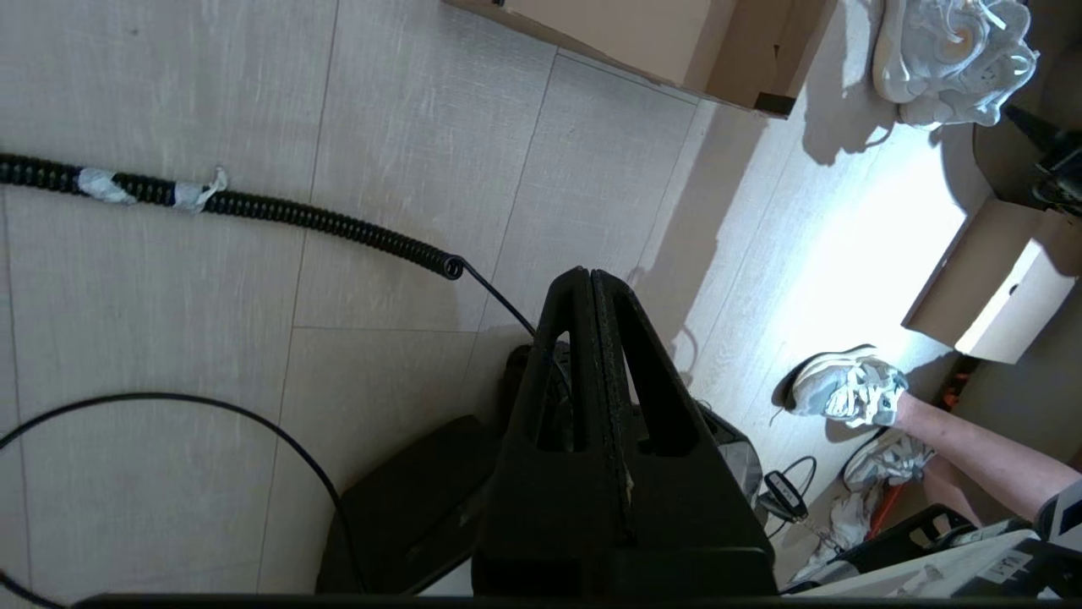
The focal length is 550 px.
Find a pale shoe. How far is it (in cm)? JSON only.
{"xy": [845, 390], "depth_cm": 99.5}
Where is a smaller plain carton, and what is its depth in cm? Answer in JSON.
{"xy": [989, 288], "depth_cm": 100.9}
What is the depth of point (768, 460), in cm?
114.7
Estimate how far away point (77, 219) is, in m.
0.428
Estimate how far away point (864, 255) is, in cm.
96.3
